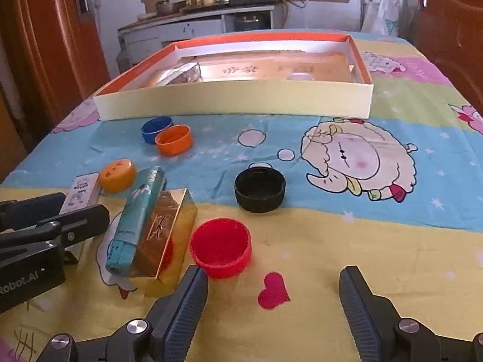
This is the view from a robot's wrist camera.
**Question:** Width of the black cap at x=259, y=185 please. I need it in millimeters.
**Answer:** Close to 29 mm.

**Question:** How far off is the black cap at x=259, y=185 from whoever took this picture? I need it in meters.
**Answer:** That's 0.164 m.

